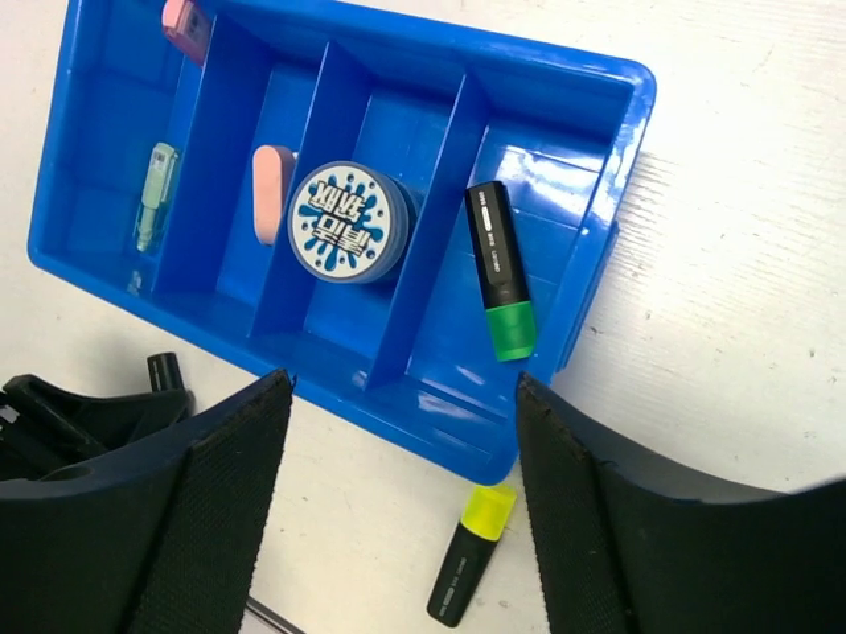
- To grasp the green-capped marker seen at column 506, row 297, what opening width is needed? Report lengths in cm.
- 2.6 cm
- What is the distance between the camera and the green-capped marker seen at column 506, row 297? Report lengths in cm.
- 29.9 cm
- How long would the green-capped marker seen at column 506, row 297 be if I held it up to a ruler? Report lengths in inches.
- 4.1 in
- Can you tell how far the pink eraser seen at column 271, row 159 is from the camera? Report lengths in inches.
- 12.5 in
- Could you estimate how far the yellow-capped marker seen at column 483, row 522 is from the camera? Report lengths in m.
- 0.319 m
